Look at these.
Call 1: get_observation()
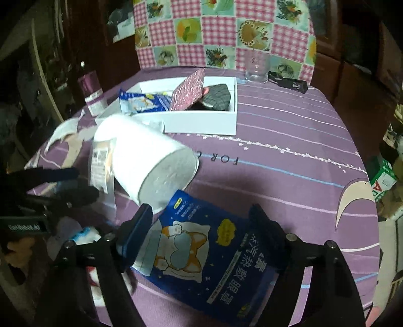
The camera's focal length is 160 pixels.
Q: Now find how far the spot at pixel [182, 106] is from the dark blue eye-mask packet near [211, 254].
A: 7.7 in
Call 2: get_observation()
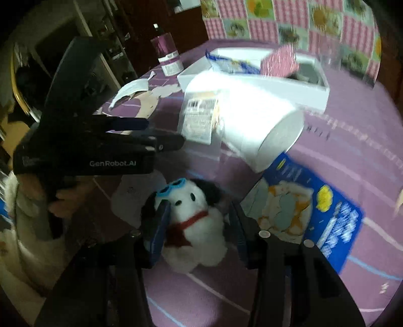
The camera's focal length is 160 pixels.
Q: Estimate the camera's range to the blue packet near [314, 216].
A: 4.1 in
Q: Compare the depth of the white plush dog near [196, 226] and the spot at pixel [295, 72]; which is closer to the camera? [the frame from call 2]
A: the white plush dog near [196, 226]
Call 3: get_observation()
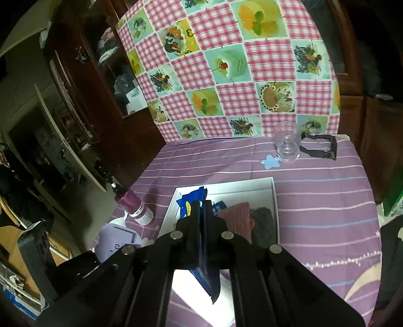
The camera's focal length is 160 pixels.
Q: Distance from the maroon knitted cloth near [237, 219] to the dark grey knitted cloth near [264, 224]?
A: 2.2 in
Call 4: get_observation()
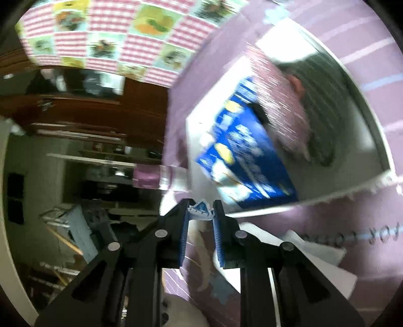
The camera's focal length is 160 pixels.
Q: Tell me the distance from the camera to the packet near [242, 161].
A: 6.0 in
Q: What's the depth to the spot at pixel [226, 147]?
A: 6.5 in
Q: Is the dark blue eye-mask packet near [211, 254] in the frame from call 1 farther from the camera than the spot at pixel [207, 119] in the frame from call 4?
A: no
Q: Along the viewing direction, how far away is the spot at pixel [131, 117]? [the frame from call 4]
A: 35.0 in
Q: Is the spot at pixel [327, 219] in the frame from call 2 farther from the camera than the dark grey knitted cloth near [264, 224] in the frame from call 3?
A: no
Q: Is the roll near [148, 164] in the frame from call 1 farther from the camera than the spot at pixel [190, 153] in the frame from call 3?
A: no
